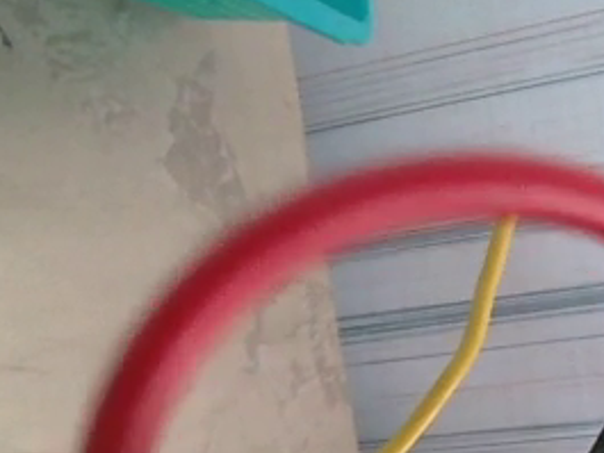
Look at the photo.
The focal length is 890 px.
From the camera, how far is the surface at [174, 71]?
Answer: 53.3 centimetres
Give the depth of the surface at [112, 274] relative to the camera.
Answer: 43.4 centimetres
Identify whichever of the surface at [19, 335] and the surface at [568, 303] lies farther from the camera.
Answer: the surface at [568, 303]
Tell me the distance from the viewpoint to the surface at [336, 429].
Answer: 69.1 centimetres
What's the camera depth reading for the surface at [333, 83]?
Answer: 79.5 centimetres
